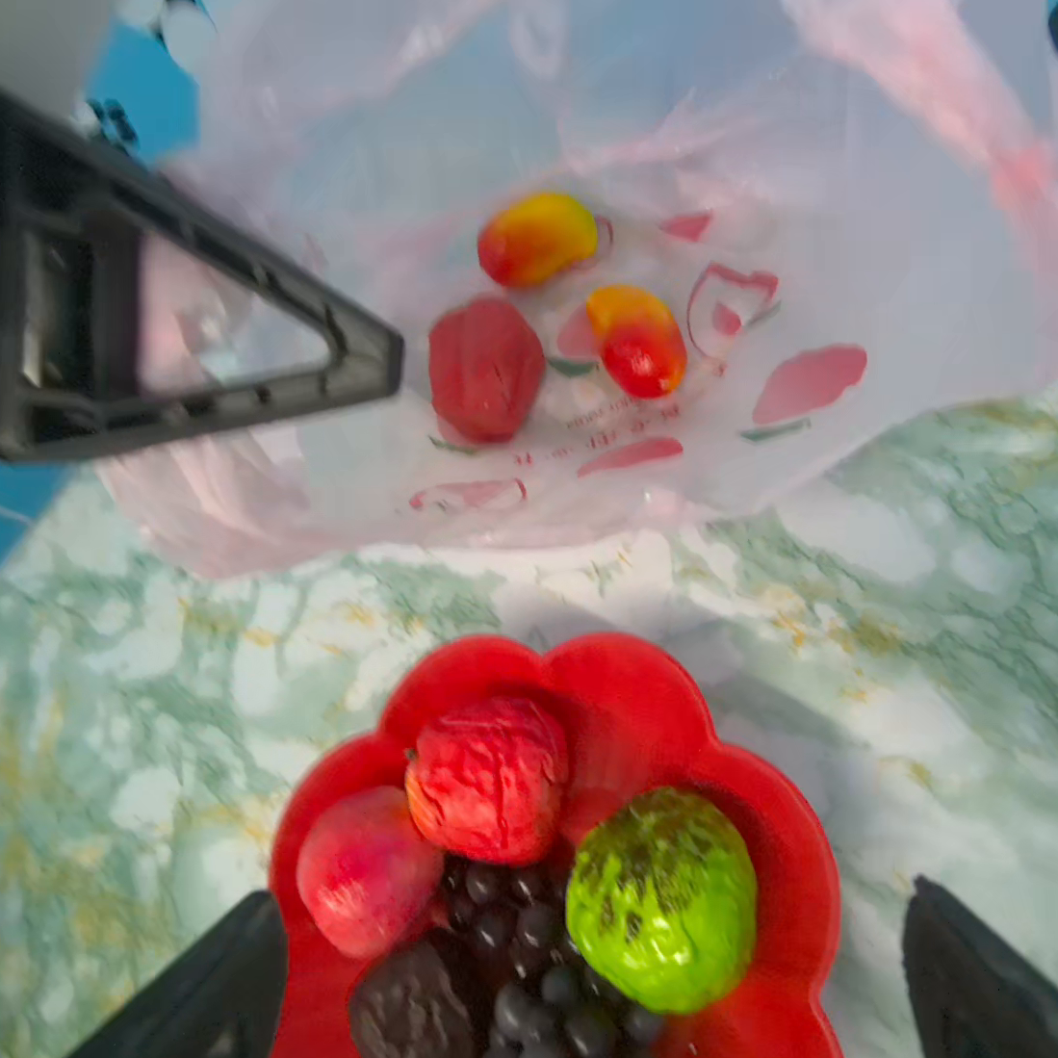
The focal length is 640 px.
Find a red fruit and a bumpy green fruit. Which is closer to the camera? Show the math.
Red fruit: at (485, 778), depth ≈ 26.2 cm
Bumpy green fruit: at (665, 882), depth ≈ 22.4 cm
Comparison: 22.4 < 26.2
Answer: bumpy green fruit
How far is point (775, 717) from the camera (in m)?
0.31
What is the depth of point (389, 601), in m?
0.39
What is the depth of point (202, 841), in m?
0.37
